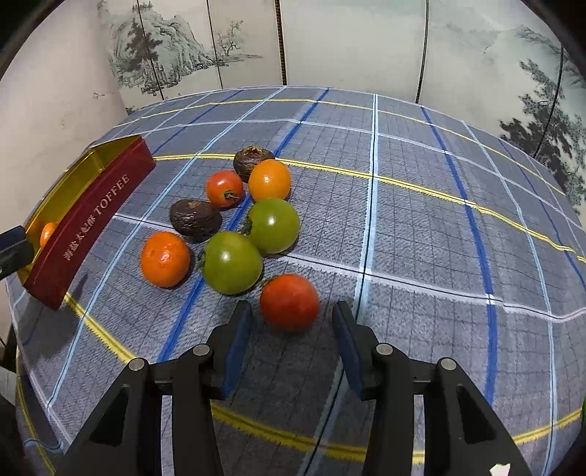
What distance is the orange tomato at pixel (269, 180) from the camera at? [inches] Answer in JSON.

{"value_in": 6.4}

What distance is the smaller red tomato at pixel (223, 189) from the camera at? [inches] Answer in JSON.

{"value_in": 6.6}

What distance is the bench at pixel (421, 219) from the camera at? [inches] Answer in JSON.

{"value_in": 6.5}

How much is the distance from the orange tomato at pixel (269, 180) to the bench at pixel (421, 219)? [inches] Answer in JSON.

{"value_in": 5.1}

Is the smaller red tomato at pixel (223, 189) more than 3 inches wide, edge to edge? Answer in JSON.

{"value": false}

